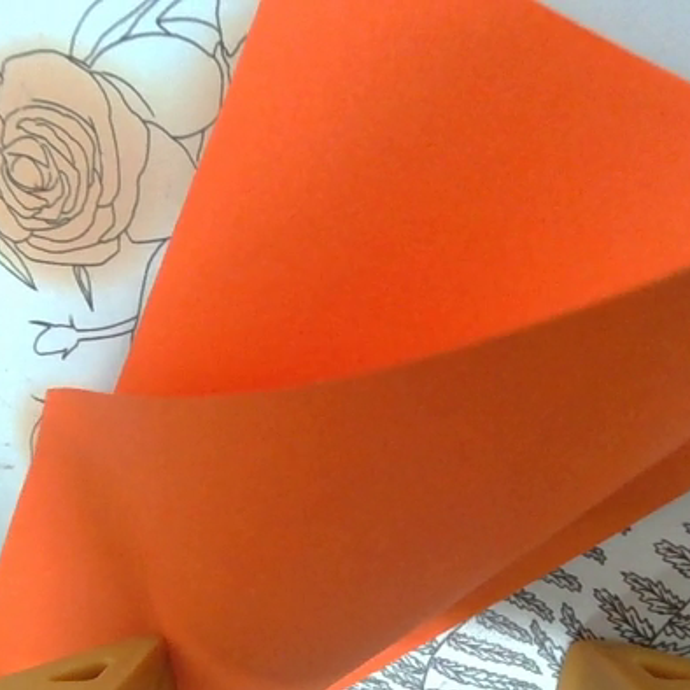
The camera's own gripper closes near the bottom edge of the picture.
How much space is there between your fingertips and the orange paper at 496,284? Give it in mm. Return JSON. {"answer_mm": 54}
